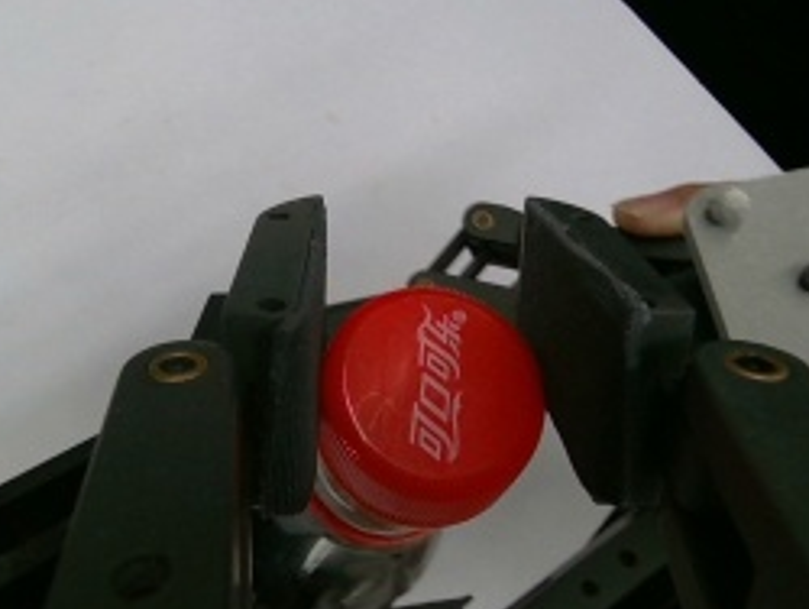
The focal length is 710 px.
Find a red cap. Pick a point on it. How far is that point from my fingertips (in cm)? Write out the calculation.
Where the fingertips would meet: at (435, 299), depth ≈ 11.4 cm
Red cap: at (432, 406), depth ≈ 8.8 cm
Forward = object depth − fingertip depth = 8.8 − 11.4 = -2.6 cm
Right of the fingertips ≈ -0.3 cm
Down from the fingertips ≈ 1.2 cm
Total distance = √(forward² + right² + down²) = √((-2.6)² + (-0.3)² + 1.2²) = 2.9 cm
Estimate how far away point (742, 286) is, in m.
0.111
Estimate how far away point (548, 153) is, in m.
0.393
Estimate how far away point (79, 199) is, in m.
0.289
